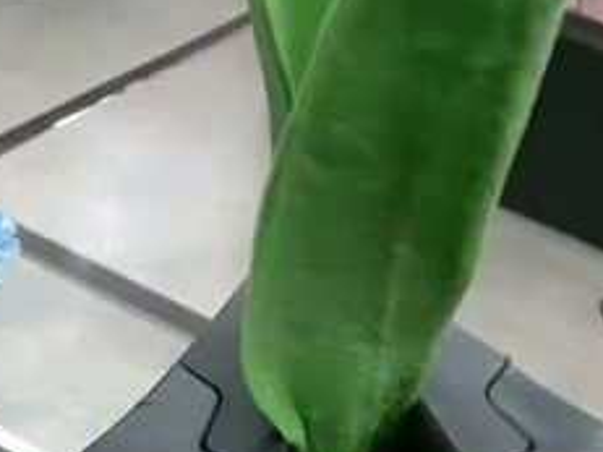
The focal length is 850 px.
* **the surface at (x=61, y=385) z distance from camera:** 162 cm
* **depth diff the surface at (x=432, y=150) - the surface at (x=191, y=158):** -237 cm
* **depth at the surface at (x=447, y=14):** 6 cm
